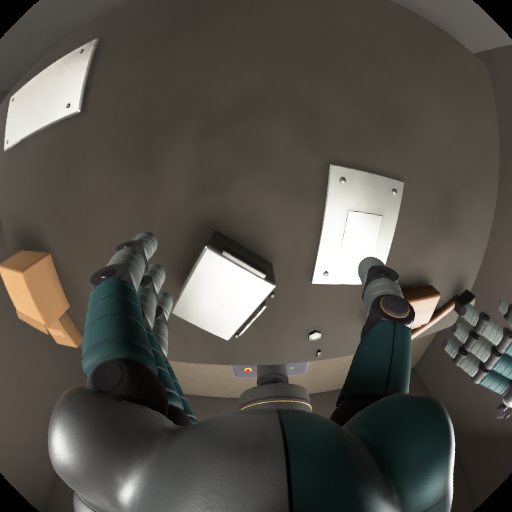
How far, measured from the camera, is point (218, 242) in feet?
0.958

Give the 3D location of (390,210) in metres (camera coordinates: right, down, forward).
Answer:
(0.247, -0.084, 0.308)

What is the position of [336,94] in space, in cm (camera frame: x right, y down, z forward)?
(13.1, -26.2, 23.6)

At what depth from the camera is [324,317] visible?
1.363ft

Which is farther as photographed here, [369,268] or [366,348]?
[369,268]

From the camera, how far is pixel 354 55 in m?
0.196

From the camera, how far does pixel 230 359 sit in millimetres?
474

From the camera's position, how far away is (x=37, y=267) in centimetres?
29.5

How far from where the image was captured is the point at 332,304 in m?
0.401

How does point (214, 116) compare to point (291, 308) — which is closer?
point (214, 116)

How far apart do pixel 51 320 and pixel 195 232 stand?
0.507m

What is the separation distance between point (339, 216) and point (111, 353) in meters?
0.340

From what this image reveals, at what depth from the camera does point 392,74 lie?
202 mm

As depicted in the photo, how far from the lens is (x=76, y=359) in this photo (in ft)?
5.138

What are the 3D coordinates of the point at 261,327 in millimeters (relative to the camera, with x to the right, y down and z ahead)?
(12, 157, 424)

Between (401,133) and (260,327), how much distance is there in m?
0.490

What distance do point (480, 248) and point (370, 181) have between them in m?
0.519

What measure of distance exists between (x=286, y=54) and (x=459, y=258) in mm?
634

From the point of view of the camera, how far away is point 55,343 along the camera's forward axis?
4.277 feet

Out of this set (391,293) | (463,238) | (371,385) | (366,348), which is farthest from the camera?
(463,238)

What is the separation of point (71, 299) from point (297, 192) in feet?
2.157

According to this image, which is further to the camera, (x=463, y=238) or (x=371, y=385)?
(x=463, y=238)

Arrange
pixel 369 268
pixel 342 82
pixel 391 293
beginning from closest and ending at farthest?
pixel 391 293, pixel 369 268, pixel 342 82
